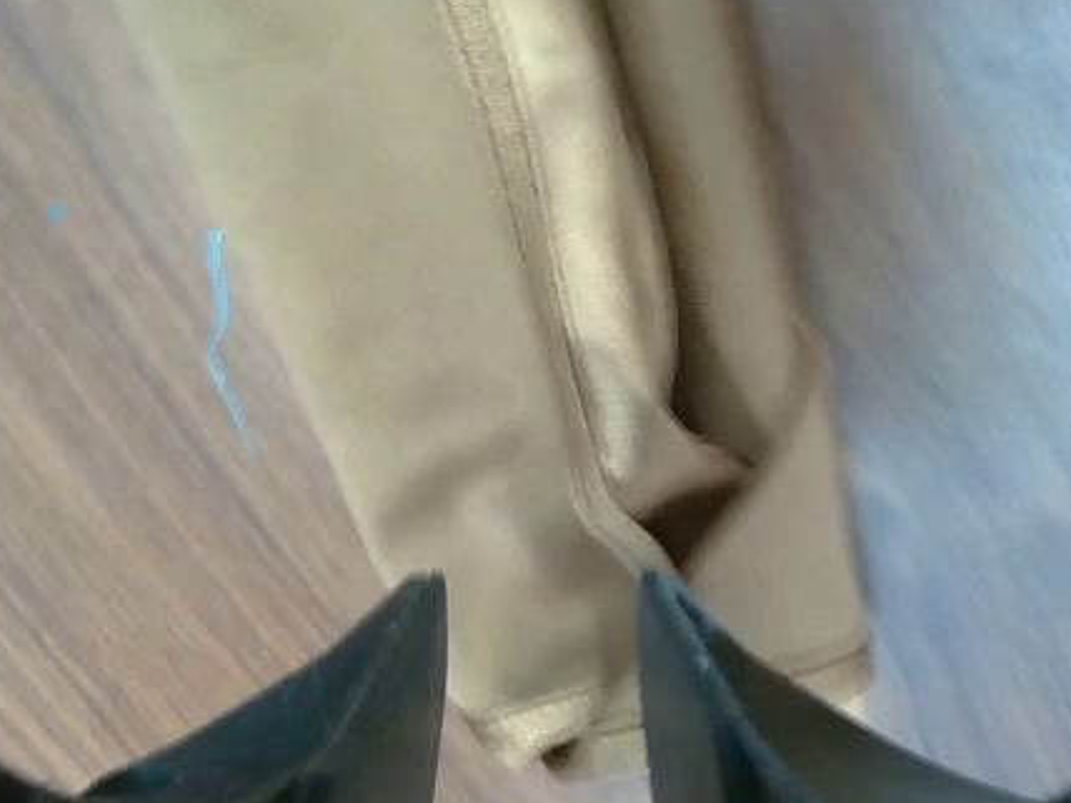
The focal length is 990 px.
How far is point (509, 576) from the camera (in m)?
0.181
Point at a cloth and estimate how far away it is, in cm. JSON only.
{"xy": [464, 98], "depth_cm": 15.1}
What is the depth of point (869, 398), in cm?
17.1
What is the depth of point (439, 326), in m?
0.167
